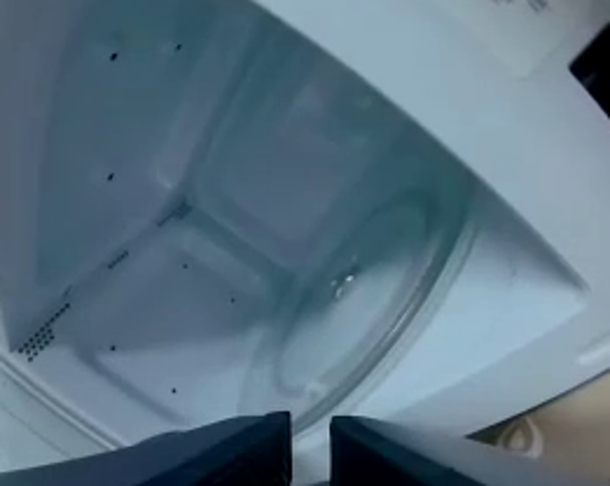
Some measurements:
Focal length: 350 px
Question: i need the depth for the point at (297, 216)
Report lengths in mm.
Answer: 399 mm

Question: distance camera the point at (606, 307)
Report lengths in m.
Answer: 0.073 m

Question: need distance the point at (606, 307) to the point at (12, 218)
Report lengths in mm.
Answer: 232 mm

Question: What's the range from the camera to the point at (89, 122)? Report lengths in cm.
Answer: 18.3 cm

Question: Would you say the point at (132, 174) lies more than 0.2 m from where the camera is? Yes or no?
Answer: yes

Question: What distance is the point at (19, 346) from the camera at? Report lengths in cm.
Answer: 21.6 cm

